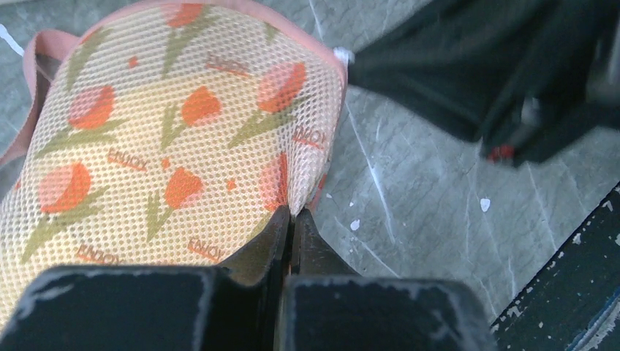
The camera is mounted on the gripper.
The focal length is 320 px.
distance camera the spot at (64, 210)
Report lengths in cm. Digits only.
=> 15.7
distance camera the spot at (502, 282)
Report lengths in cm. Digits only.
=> 24.6
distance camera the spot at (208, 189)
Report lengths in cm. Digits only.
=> 16.0
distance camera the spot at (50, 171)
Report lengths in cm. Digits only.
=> 15.8
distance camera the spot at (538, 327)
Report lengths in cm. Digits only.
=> 25.0
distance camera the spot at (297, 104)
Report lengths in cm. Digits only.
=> 14.8
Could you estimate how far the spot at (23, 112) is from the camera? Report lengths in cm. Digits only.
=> 19.6
